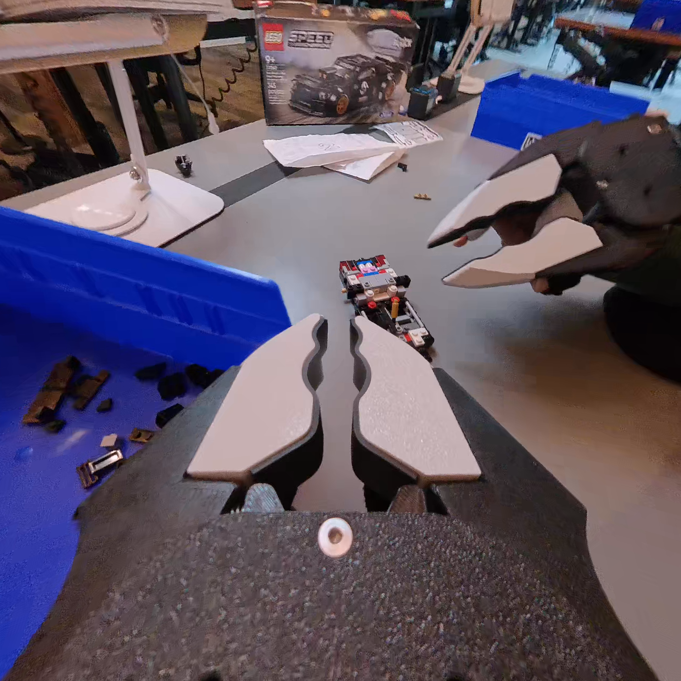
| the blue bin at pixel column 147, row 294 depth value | 17.9 cm. |
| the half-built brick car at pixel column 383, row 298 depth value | 27.0 cm. |
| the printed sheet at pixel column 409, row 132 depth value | 55.5 cm. |
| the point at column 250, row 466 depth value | 6.4 cm. |
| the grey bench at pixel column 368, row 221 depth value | 37.3 cm. |
